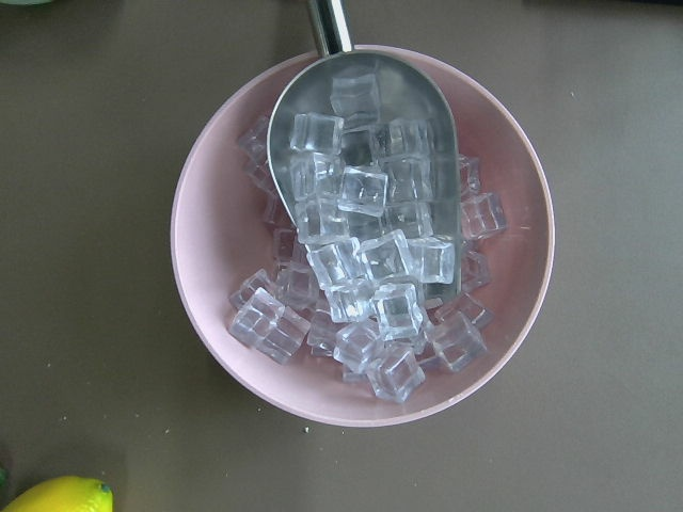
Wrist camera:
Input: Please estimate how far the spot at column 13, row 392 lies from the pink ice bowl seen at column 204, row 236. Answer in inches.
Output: 8.0 inches.
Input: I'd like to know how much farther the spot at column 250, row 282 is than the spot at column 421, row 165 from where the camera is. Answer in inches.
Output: 1.6 inches.
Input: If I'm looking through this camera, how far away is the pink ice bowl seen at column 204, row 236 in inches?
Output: 11.1 inches.
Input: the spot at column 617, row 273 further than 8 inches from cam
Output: Yes.
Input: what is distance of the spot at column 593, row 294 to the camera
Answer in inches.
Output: 13.6 inches.
